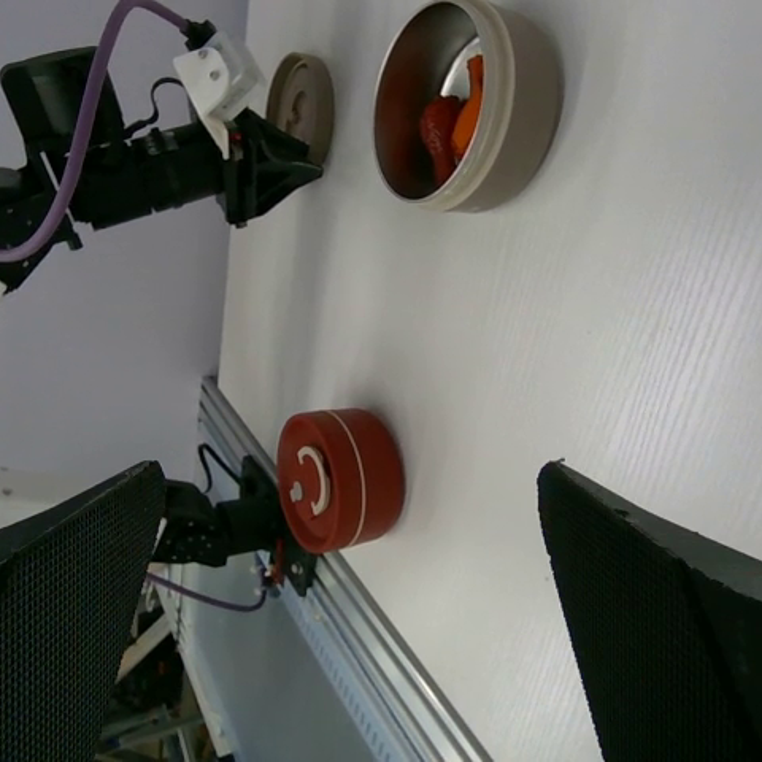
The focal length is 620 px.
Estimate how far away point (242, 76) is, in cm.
40.6
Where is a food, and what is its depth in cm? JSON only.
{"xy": [437, 123], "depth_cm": 38.9}
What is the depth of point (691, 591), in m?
0.082
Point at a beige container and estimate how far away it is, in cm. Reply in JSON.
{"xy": [448, 32], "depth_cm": 36.9}
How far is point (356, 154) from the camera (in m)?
0.523
